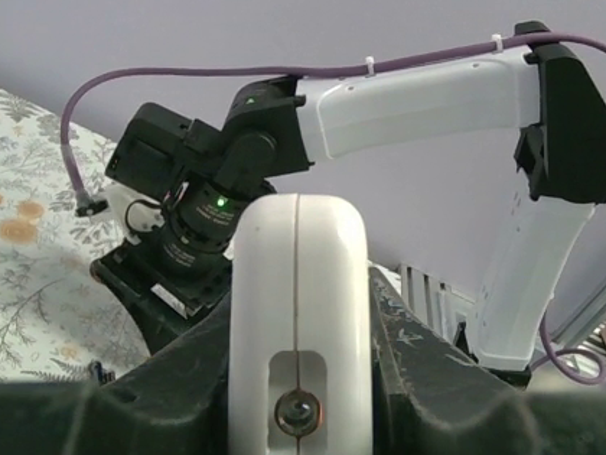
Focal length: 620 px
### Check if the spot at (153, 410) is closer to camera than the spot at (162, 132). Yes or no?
yes

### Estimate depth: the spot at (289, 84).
49.2cm

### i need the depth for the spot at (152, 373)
8.5cm

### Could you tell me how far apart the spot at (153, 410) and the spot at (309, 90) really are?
42.6cm

